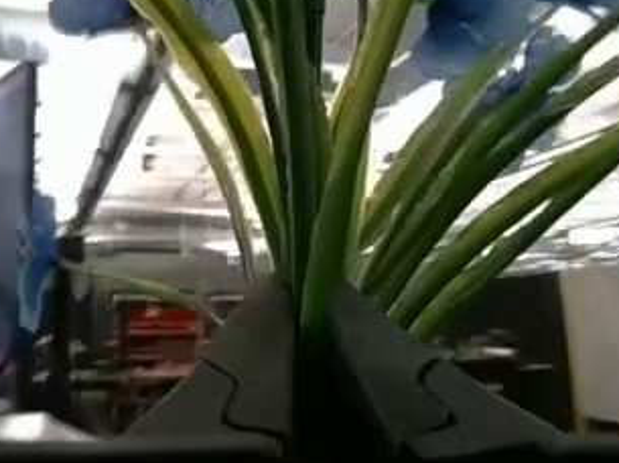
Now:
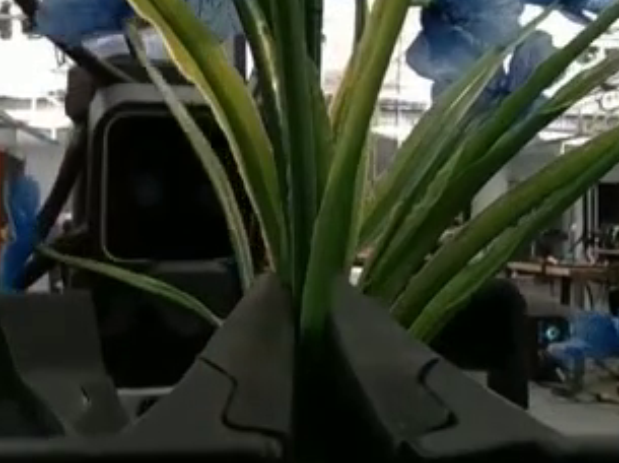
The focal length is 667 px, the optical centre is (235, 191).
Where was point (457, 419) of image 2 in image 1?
on the gripper
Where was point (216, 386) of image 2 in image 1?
on the gripper
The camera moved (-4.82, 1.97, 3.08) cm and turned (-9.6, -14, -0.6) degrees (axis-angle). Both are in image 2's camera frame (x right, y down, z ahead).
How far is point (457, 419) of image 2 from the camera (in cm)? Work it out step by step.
In image 1: it moves with the camera, so can't triangulate
Depth by eye ≈ 6.2 cm
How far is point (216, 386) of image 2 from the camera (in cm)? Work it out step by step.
In image 1: it moves with the camera, so can't triangulate
Depth by eye ≈ 6.8 cm
